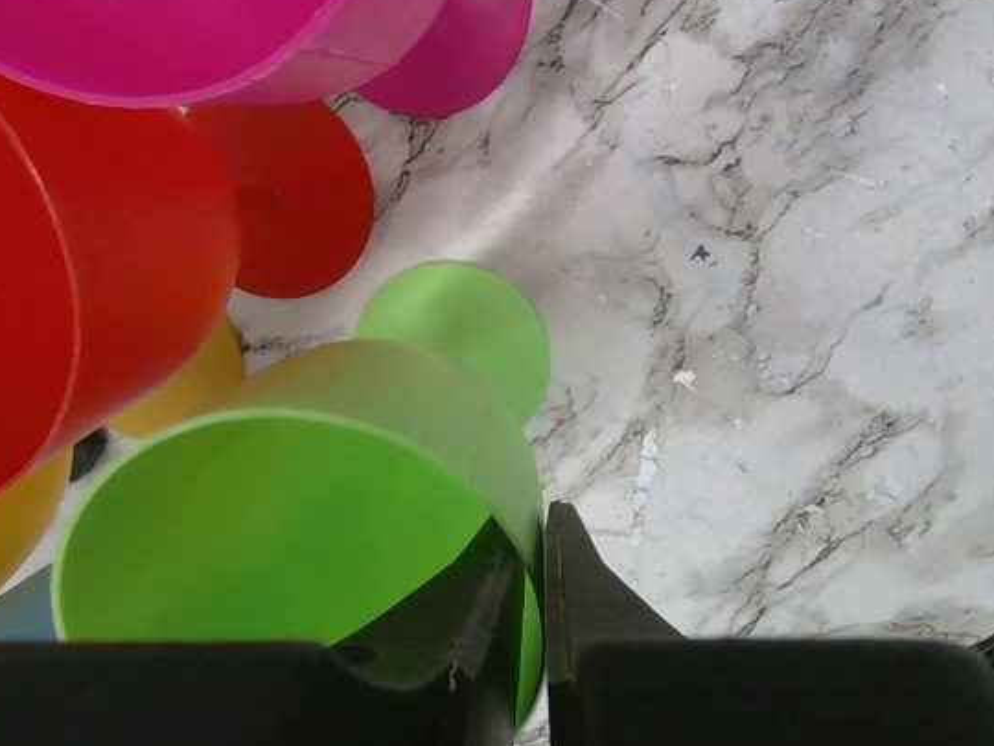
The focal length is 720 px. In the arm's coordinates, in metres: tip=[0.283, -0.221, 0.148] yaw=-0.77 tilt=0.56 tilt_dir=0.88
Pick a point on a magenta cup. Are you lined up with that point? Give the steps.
Magenta cup: at (120, 39)
Going straight down, the gripper lands at: (570, 367)
Offset right in the image ≈ -0.067 m
Offset up in the image ≈ 0.087 m
Image right, in the arm's axes = (cos(yaw), sin(yaw)) = (cos(-0.77), sin(-0.77)) = (0.718, -0.696)
Image up, in the arm's axes = (-sin(yaw), cos(yaw)) = (0.696, 0.718)
Move = offset right * image right + offset up * image up = -0.067 * (0.718, -0.696) + 0.087 * (0.696, 0.718) = (0.012, 0.109) m
New position = tip + move = (0.283, -0.221) + (0.012, 0.109) = (0.295, -0.112) m
Length of the move = sqrt(0.012^2 + 0.109^2) = 0.110 m
Lined up (within 0.02 m)? 0.110 >= 0.02, so no
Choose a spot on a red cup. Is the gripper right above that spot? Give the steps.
Red cup: at (109, 242)
Going straight down, the gripper lands at: (570, 367)
Offset right in the image ≈ -0.063 m
Offset up in the image ≈ 0.057 m
Image right, in the arm's axes = (cos(yaw), sin(yaw)) = (cos(-0.77), sin(-0.77)) = (0.718, -0.696)
Image up, in the arm's axes = (-sin(yaw), cos(yaw)) = (0.696, 0.718)
Move = offset right * image right + offset up * image up = -0.063 * (0.718, -0.696) + 0.057 * (0.696, 0.718) = (-0.006, 0.085) m
New position = tip + move = (0.283, -0.221) + (-0.006, 0.085) = (0.277, -0.136) m
Length of the move = sqrt((-0.006)^2 + 0.085^2) = 0.085 m
Lined up (within 0.02 m)? 0.085 >= 0.02, so no
